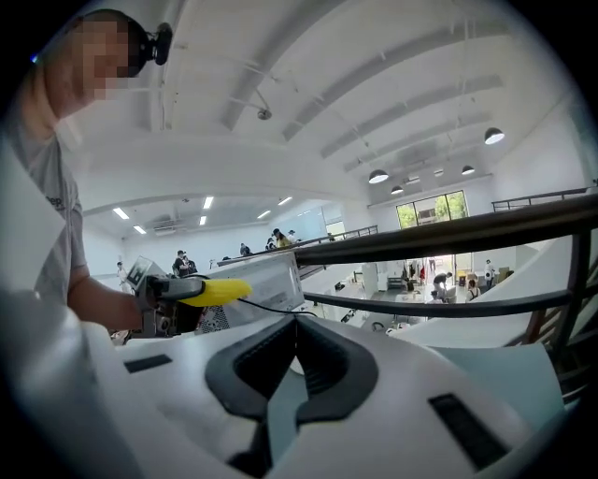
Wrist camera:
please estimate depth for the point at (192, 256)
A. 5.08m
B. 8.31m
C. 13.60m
A
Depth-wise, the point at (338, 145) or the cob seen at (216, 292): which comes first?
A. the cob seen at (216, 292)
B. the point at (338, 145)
A
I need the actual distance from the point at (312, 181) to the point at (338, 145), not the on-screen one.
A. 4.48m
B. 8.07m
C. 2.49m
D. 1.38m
D
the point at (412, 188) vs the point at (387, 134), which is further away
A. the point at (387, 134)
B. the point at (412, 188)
B
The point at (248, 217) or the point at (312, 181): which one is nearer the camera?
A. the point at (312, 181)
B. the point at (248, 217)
A
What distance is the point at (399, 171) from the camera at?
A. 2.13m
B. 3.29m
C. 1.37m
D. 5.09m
D
